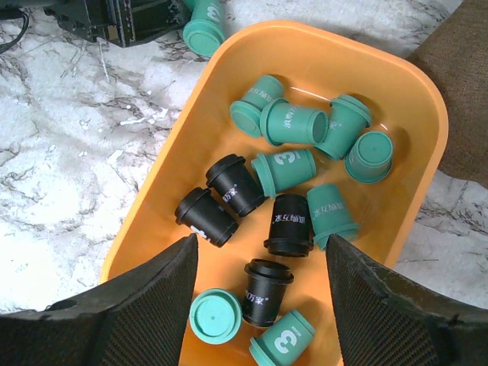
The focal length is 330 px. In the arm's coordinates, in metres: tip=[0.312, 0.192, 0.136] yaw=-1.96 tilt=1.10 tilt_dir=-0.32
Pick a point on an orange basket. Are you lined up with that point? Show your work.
Orange basket: at (320, 65)
Going straight down, the gripper lands at: (280, 259)
Gap right in the image ~ 0.036 m
Gap up in the image ~ 0.140 m
Image right, in the arm's axes = (cos(yaw), sin(yaw)) = (cos(-1.96), sin(-1.96)) = (-0.379, -0.925)
Image up, in the arm's axes = (-sin(yaw), cos(yaw)) = (0.925, -0.379)
Move = gap right * image right + gap up * image up = 0.036 * (-0.379, -0.925) + 0.140 * (0.925, -0.379) = (0.116, -0.086) m
Target = tip + move = (0.312, 0.192) + (0.116, -0.086) = (0.428, 0.106) m
Distance to move = sqrt(0.116**2 + (-0.086)**2) = 0.144 m
Lined up (within 0.02 m)? 0.144 >= 0.02, so no
